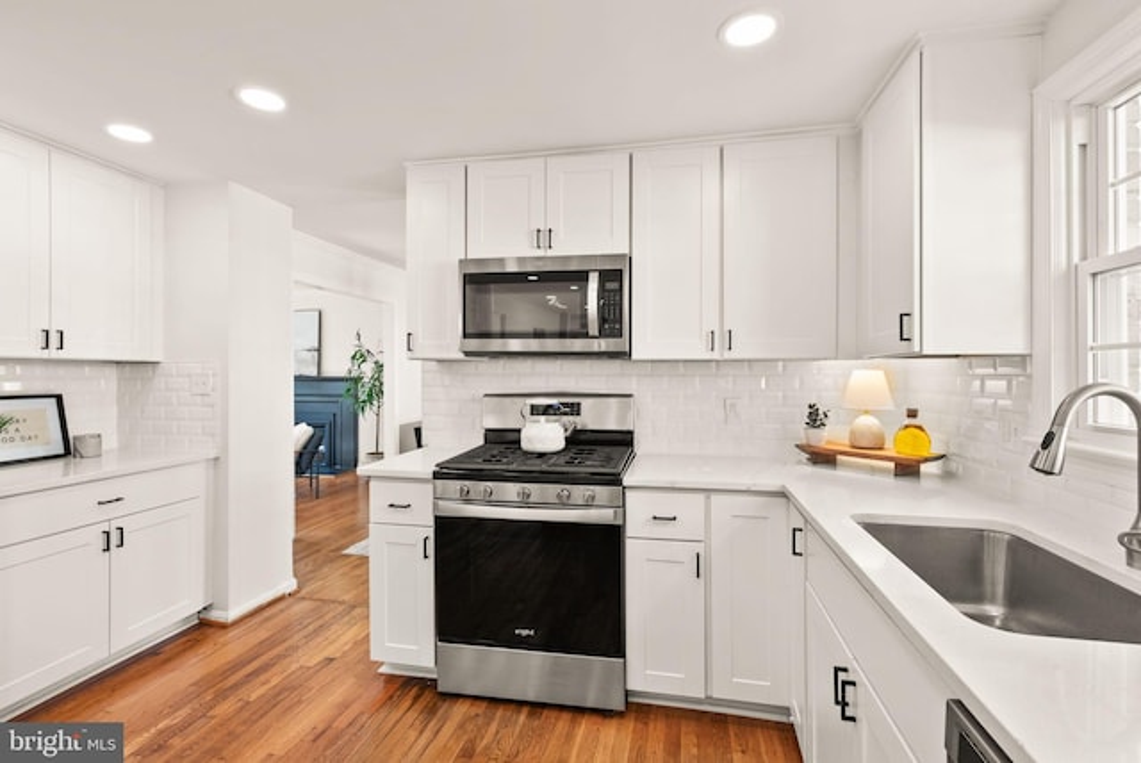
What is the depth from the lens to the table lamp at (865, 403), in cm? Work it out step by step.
Edge pixels: (868, 368), (868, 449)
True span across the view ≈ 34.0 cm
Span in the image = 449 - 368 = 81 px
Focal length ≈ 580 px
Distance = focal length * true span / span in the image = 580 * 34.0 / 81 = 243.5 cm
